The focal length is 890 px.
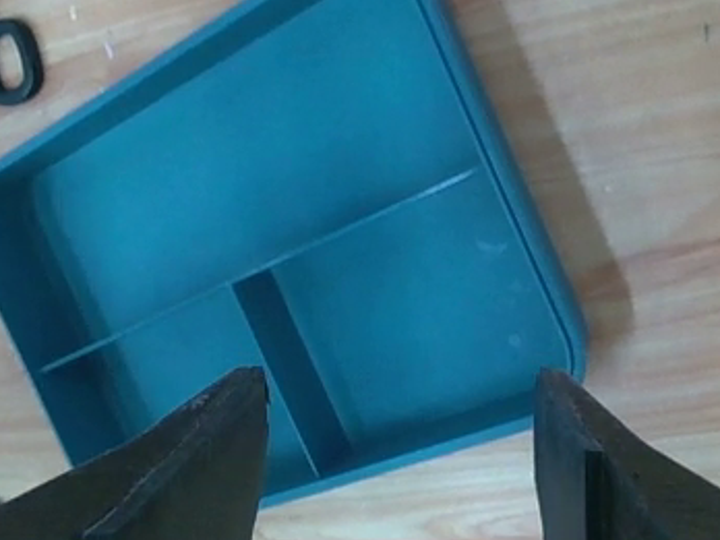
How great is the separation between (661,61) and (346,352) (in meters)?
0.147

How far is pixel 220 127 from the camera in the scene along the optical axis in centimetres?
32.6

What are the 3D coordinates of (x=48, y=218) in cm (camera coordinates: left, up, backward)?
(12.6, 2.1, -37.4)

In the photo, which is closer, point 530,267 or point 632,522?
point 632,522

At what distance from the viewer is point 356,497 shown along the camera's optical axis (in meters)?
0.337

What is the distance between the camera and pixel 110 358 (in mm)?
377

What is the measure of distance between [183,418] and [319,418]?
0.691 feet

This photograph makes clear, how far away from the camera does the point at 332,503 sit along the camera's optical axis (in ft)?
1.124

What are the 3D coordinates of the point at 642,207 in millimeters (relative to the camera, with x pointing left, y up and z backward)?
(-86, 19, -264)

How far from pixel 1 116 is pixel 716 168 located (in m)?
0.280

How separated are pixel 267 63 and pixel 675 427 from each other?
0.183 m

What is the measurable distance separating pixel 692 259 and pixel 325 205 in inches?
4.92

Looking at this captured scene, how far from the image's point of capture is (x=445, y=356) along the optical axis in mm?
305

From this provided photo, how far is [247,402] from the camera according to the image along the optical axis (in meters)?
0.129

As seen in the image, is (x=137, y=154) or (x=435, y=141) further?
(x=137, y=154)

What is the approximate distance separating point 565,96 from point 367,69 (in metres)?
0.068

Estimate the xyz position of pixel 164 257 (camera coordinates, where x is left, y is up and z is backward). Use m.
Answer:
(0.075, 0.005, -0.352)

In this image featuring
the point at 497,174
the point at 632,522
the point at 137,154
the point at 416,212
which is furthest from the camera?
the point at 137,154

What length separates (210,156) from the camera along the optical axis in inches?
13.02

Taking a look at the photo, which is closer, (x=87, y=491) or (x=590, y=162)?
(x=87, y=491)

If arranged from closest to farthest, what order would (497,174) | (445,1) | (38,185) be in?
1. (497,174)
2. (445,1)
3. (38,185)

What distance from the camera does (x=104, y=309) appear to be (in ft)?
1.221

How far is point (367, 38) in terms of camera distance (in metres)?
0.292
